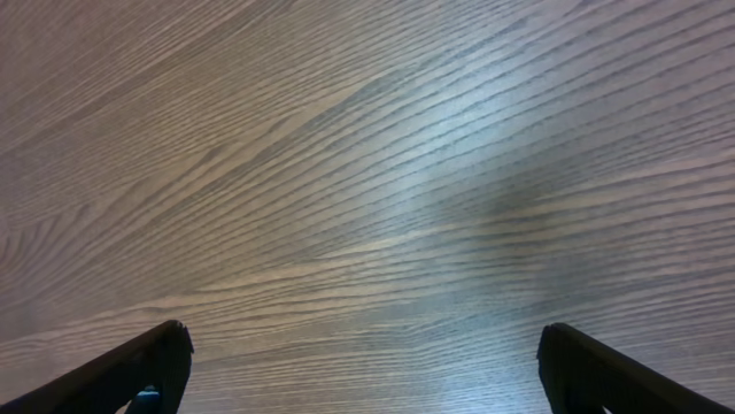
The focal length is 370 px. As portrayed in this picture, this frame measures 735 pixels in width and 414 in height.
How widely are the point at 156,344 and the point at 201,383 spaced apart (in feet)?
1.178

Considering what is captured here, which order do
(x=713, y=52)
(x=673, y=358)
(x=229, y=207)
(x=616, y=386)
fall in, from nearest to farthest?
(x=616, y=386), (x=713, y=52), (x=673, y=358), (x=229, y=207)

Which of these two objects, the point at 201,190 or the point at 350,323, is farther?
the point at 201,190

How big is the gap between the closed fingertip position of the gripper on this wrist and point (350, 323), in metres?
0.233

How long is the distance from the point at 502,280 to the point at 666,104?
153 millimetres

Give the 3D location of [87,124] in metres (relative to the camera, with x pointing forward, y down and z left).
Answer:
(0.381, -0.083, 0.285)

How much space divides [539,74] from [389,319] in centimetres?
21.4

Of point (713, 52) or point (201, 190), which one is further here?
point (201, 190)

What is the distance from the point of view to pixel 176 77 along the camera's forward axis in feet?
1.114

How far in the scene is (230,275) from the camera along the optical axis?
1.151ft

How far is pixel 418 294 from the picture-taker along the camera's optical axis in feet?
0.973

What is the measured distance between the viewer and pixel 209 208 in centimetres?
34.8

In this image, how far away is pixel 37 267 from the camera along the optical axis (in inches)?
17.15

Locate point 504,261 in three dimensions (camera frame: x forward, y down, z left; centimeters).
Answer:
(27.3, 4.1, -10.3)

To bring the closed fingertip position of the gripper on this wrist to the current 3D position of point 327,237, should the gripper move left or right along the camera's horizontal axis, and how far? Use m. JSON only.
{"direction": "left", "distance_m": 0.030}

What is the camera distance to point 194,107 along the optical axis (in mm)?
338

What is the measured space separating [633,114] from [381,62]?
17.2 cm

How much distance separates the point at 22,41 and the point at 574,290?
578 mm

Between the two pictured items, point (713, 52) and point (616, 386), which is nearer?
point (616, 386)

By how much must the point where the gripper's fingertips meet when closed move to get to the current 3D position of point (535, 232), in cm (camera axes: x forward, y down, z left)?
(16.9, -1.5, -12.2)

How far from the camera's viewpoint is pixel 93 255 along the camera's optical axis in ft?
1.326

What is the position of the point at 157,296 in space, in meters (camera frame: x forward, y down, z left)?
(0.383, 0.094, 0.213)

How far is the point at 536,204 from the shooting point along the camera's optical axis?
26.1 cm

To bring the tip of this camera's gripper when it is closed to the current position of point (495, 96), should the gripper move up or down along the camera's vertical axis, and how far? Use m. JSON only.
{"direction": "up", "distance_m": 0.111}

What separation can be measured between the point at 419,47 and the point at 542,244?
167 millimetres

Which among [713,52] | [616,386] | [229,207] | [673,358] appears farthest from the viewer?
[229,207]

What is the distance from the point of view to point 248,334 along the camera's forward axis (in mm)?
353
